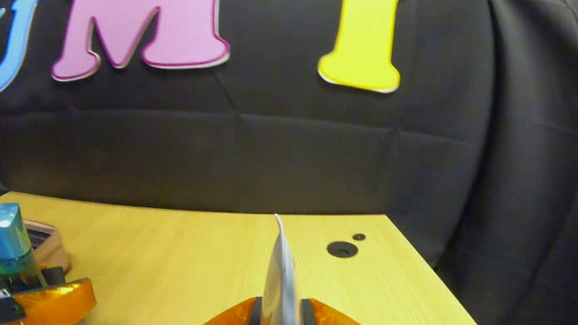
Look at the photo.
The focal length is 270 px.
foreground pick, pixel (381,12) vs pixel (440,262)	pixel (381,12)
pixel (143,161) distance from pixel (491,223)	80 centimetres
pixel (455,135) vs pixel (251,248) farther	pixel (455,135)
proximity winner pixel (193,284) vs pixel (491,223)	pixel (193,284)
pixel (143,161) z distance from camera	47 centimetres
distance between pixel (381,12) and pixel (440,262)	72 centimetres
